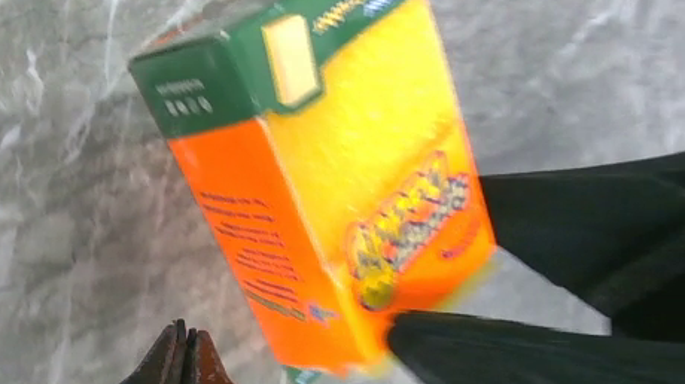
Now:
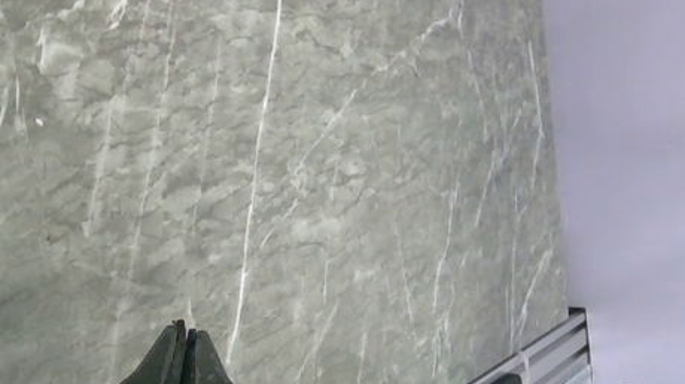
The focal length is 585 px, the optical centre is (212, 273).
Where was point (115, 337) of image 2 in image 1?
out of view
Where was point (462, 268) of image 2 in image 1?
hidden
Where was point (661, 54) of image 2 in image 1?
out of view
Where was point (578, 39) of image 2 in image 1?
out of view
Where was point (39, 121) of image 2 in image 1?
out of view
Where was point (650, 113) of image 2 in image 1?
out of view
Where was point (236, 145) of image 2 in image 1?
hidden
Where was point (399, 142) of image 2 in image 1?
hidden
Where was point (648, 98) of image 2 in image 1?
out of view
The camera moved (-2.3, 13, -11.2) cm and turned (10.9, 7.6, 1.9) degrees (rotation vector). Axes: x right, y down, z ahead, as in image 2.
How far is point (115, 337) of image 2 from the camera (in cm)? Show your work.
Match in image 1: out of view, so can't triangulate
Depth by eye ≈ 30.8 cm
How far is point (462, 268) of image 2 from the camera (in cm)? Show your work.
Match in image 1: hidden, so can't triangulate
Depth by eye ≈ 52.1 cm
